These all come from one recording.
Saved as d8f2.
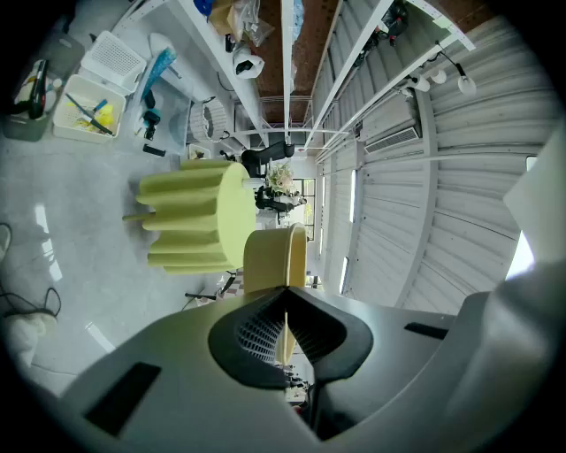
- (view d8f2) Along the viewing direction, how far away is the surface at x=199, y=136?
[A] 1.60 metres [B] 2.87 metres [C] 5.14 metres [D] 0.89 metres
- D
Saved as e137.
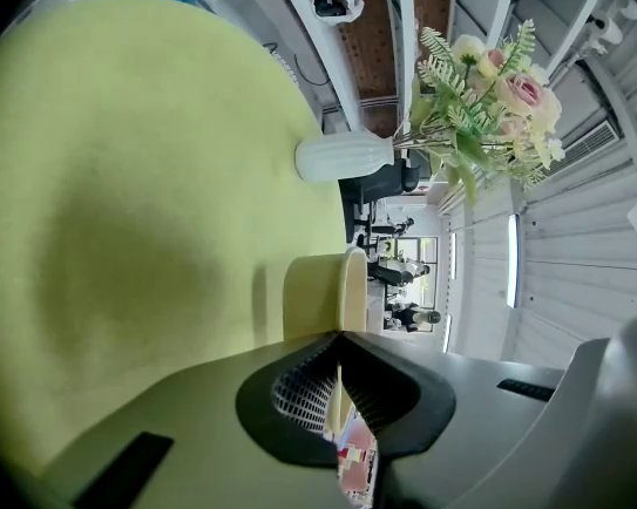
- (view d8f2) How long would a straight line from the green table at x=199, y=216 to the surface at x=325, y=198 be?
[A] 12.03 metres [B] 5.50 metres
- B
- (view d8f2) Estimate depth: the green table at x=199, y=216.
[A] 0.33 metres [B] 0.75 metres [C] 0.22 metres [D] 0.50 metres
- D
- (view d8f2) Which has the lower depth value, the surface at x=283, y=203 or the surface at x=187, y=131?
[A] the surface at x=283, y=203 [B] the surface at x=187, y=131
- B
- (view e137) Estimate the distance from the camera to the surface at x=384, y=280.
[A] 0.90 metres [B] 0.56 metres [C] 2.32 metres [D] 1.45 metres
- C
